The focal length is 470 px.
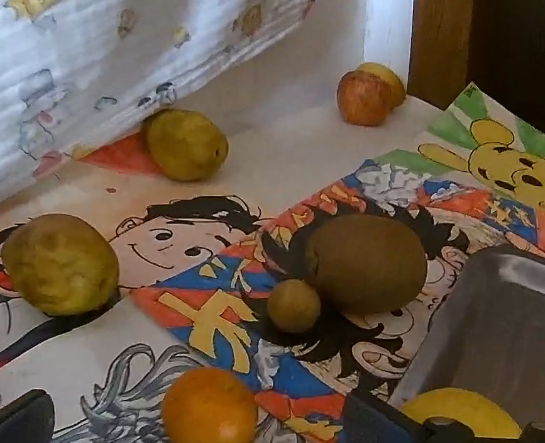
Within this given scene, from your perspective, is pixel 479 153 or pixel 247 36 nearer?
pixel 247 36

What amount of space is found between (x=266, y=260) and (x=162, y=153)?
13.3cm

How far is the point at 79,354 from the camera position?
0.649 feet

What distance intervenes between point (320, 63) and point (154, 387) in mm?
444

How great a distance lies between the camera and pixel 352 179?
1.268 ft

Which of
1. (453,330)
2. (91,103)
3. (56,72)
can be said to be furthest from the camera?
(91,103)

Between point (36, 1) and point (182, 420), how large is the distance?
249 mm

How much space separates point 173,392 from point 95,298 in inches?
2.97

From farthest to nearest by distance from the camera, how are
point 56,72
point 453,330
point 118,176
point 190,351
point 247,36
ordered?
point 247,36 > point 118,176 > point 56,72 > point 453,330 > point 190,351

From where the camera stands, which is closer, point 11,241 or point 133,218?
point 11,241

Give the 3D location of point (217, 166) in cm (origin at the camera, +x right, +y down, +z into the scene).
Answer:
(-4.2, -4.3, 36.3)

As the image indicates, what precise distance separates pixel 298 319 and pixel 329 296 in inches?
0.87

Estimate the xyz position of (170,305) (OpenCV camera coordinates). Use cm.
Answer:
(-5.2, 4.3, 23.5)

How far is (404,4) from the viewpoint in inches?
21.25

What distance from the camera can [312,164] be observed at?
412 mm

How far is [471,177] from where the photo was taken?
1.367ft

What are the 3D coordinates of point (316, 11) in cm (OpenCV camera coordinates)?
(5.6, -23.9, 49.8)

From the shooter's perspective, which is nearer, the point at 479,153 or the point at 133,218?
the point at 133,218

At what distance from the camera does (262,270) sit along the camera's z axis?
0.898 ft

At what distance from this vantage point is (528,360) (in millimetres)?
218

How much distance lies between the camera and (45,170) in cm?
30.1

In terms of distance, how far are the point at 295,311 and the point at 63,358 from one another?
0.111 metres

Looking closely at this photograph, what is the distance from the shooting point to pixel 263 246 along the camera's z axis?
0.967ft
